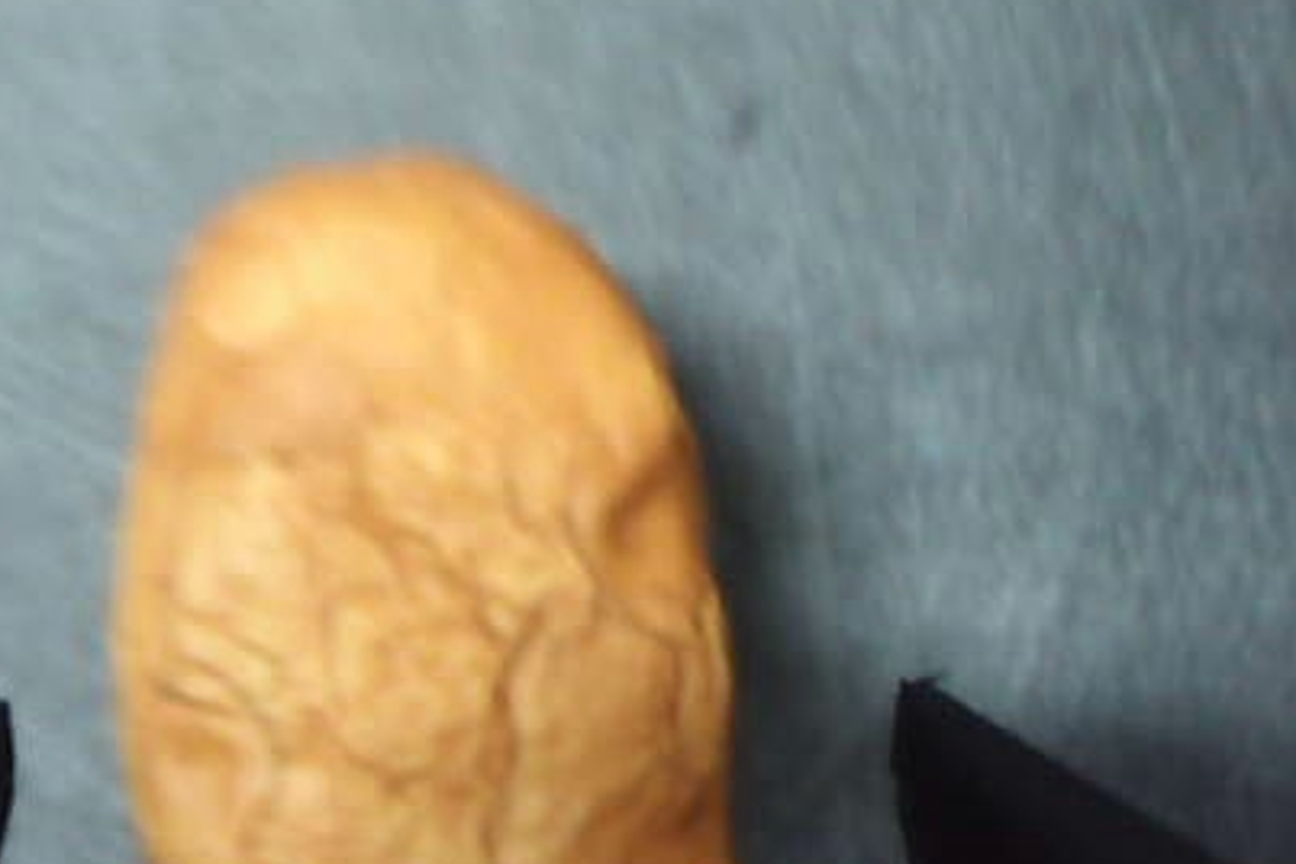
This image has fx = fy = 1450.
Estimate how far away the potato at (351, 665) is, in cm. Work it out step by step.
Actual size ≈ 5.0 cm
Edges: (114, 669), (733, 659)
Size in pixels = √((733 - 114)² + (669 - 659)²) = 619 px
Distance = focal length · actual size / size in pixels = 1450 · 5.0 / 619 = 11.7 cm
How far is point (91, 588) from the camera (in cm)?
15.9
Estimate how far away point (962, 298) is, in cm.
16.1
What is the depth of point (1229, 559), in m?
0.156
